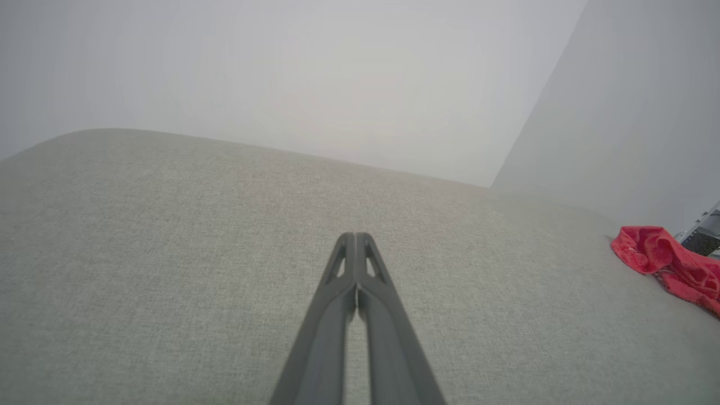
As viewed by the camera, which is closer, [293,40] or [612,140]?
[293,40]

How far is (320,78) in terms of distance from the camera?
607 mm

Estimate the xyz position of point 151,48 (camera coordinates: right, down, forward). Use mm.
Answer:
(-421, -295, 540)

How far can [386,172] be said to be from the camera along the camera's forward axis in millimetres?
466

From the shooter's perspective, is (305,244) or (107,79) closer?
(305,244)

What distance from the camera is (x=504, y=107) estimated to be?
0.68 m

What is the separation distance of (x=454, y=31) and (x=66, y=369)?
28.65 inches

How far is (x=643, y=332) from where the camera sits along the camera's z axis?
0.28m

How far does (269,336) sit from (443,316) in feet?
0.47

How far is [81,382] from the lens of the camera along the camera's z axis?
0.15 metres

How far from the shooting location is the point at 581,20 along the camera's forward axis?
627mm

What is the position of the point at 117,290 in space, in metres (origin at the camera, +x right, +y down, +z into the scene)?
(-0.175, 0.070, 0.193)

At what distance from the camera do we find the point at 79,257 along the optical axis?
0.21 m

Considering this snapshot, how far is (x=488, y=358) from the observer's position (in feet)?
0.72

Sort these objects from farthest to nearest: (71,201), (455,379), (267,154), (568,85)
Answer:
(568,85)
(267,154)
(71,201)
(455,379)

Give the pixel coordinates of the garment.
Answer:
[669,264]

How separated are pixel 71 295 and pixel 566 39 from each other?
902 millimetres

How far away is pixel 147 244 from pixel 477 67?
684 millimetres
